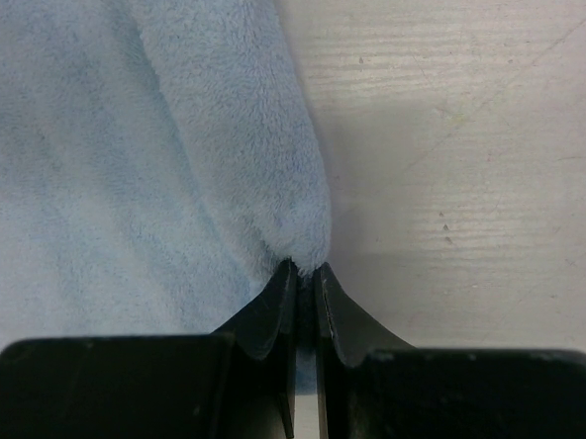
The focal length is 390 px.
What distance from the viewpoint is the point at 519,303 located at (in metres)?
0.15

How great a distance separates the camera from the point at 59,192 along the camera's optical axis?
0.513ft

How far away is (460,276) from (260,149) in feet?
0.29

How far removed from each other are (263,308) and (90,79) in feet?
0.36

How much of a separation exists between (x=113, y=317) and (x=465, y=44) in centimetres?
17.2

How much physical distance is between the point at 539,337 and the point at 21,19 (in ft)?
0.74

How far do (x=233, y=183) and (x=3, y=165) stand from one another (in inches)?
3.63

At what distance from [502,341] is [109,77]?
181mm

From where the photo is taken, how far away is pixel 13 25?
14.1cm

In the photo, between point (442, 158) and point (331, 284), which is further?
point (442, 158)

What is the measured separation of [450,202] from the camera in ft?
0.47

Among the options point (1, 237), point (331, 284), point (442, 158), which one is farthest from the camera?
point (1, 237)

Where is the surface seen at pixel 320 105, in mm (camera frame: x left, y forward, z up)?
(-10, 143, 42)

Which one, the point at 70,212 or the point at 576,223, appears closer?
the point at 576,223

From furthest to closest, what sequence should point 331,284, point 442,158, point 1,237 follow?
point 1,237 → point 442,158 → point 331,284

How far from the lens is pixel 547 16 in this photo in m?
0.12

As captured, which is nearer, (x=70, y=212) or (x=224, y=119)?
(x=224, y=119)

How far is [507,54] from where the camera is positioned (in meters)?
0.13

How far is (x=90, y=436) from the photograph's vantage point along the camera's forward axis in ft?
0.10

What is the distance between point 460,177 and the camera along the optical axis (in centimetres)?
13.9

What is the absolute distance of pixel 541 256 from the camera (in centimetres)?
14.0

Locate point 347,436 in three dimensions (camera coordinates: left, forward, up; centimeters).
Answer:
(-0.7, 5.2, -2.9)

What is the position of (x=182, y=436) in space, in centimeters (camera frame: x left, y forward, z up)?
(0.8, 2.9, -1.6)
